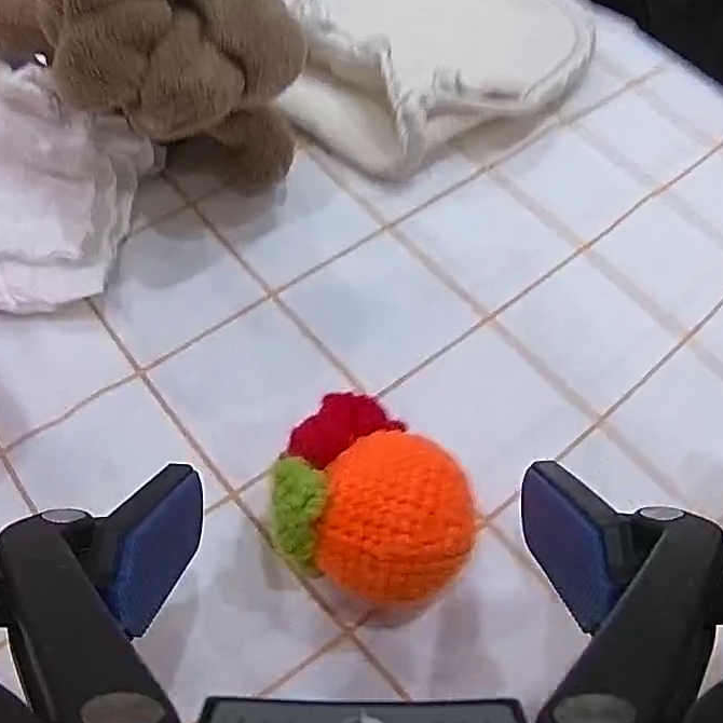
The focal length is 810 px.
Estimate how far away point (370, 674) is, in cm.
18.4
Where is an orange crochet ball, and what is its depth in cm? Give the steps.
Position in the image: (397, 529)
Opposite edges: (380, 602), (416, 436)
Apparent span = sqrt((416 - 380)^2 + (602 - 436)^2) = 170 px
Physical span: about 3.9 cm
Depth = focal length * physical span / apparent span = 810 * 3.9 / 170 = 18.6 cm
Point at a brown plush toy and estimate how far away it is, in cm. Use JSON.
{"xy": [163, 37], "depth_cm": 19.8}
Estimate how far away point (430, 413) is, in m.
0.233
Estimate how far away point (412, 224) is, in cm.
27.8
